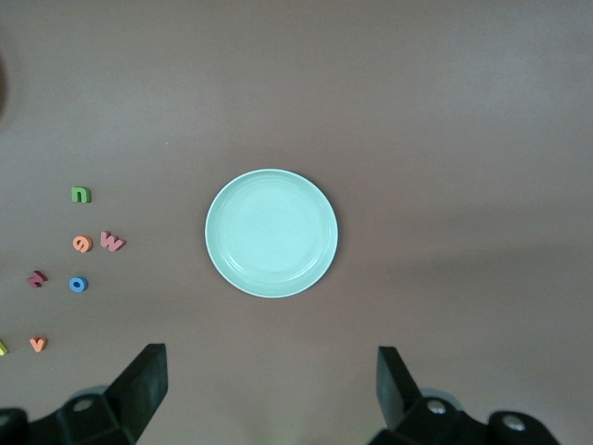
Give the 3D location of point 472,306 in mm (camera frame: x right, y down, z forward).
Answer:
(280, 133, 575)

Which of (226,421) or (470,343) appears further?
(226,421)

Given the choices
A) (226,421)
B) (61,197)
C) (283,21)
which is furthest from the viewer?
(226,421)

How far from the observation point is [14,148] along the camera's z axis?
0.550m

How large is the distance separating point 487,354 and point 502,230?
212 mm

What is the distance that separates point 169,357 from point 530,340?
0.606 metres

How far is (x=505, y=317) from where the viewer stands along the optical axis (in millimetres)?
577

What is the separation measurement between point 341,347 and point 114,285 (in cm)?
39.1

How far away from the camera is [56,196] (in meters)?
0.563

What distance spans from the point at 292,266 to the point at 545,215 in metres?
0.395

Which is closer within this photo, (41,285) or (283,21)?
(283,21)

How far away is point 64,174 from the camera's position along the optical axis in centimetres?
55.5

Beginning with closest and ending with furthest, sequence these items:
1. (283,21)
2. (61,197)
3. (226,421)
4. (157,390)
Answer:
(157,390) → (283,21) → (61,197) → (226,421)

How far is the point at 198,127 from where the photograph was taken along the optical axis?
0.533 m

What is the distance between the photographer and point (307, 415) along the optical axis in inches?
24.76

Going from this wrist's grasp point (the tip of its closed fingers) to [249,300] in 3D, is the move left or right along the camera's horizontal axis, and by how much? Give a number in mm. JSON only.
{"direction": "left", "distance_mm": 70}

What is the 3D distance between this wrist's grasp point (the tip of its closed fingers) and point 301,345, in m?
0.460

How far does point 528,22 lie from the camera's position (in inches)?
19.26

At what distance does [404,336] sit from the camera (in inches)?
23.24

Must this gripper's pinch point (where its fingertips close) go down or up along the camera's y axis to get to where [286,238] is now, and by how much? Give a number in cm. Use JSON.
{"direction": "up", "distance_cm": 3.7}

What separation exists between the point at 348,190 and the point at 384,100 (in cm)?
13.9

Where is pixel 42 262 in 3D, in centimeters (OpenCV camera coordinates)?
(-42.4, 6.4, 58.7)

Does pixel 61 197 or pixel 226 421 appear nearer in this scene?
pixel 61 197

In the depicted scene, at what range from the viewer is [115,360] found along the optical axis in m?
0.620

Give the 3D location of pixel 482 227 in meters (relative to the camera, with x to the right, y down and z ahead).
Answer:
(0.282, 0.006, 0.549)

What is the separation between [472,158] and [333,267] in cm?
26.5

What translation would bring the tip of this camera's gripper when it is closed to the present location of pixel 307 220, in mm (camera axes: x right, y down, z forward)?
(24, -65, 386)
